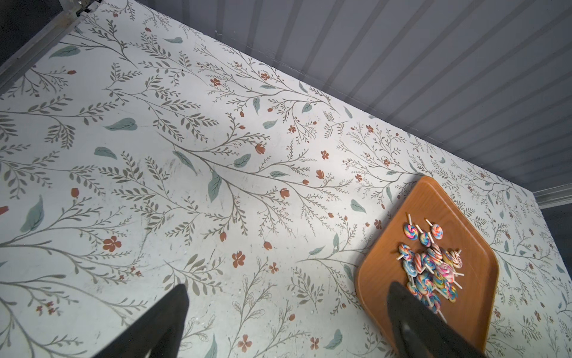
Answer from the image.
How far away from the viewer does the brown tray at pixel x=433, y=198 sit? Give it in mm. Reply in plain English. The camera is separated from the brown tray at pixel x=433, y=198 by 413 mm.
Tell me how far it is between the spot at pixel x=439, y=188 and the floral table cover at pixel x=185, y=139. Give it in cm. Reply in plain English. Between the spot at pixel x=439, y=188 and the floral table cover at pixel x=185, y=139, the distance is 48.3 cm.
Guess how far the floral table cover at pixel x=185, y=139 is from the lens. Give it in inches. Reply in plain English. In this image, the depth of the floral table cover at pixel x=185, y=139 is roughly 10.7 in.
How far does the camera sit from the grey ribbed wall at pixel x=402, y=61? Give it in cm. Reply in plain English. From where the picture was taken, the grey ribbed wall at pixel x=402, y=61 is about 35.9 cm away.
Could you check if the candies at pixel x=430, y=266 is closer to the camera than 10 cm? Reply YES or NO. NO
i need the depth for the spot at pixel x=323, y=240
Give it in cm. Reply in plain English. Seen from the camera, the spot at pixel x=323, y=240 lies at a depth of 29.1 cm.
